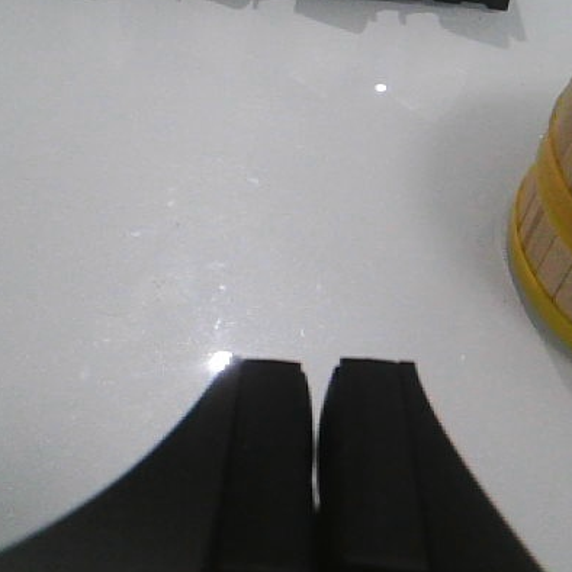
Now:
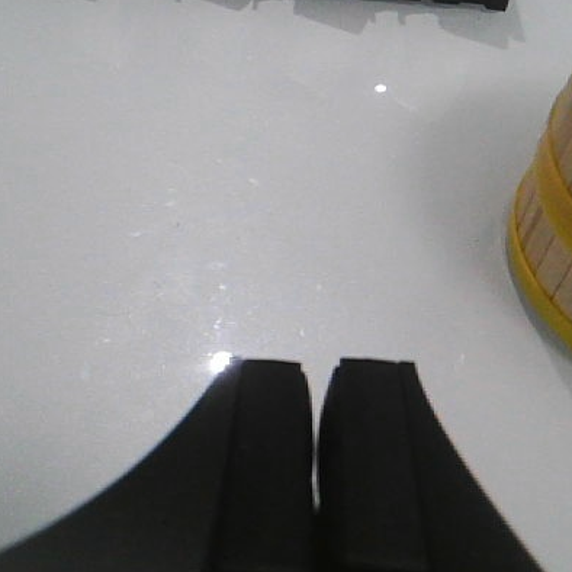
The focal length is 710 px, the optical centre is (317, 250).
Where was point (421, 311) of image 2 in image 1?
[422, 311]
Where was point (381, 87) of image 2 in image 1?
[381, 87]
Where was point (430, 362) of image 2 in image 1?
[430, 362]
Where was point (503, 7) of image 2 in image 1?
[504, 7]
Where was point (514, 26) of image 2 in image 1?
[516, 26]
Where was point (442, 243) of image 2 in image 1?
[442, 243]
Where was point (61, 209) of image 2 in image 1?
[61, 209]
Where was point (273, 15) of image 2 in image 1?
[274, 14]
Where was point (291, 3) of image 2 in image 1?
[291, 2]
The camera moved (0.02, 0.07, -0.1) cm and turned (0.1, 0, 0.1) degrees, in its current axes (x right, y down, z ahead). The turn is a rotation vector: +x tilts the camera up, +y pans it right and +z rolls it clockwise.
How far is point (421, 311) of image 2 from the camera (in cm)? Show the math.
Match in image 1: (422, 311)
Lens distortion: small
With the camera's turn undone = (422, 311) rotated by (-0.1, 0, -0.1) degrees = (422, 312)
Shift in x = 422 - 421 = 1 px, too small to triangulate
Depth by eye ≈ 40.3 cm
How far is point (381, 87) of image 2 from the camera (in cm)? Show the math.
Match in image 1: (381, 87)
Lens distortion: small
With the camera's turn undone = (381, 87) rotated by (-0.1, 0, -0.1) degrees = (381, 88)
Shift in y = 88 - 87 = 1 px, too small to triangulate
Depth by eye ≈ 53.5 cm
